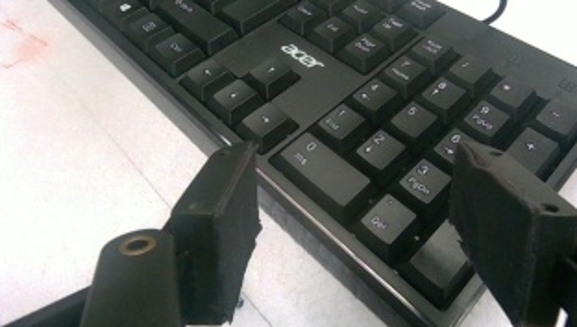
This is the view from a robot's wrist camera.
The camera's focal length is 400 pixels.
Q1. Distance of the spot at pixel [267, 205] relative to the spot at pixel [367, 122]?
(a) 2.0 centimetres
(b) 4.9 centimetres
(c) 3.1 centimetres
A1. b

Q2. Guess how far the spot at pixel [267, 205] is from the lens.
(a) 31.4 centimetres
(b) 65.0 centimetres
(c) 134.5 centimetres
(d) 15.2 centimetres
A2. d

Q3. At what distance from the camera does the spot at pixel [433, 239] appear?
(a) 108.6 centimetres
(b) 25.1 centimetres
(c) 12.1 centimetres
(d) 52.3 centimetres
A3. c

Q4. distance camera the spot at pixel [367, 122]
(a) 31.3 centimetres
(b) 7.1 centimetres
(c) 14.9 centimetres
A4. c

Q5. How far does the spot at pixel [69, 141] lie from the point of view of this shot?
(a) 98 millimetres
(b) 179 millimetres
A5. b

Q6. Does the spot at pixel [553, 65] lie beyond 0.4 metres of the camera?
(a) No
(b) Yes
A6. a

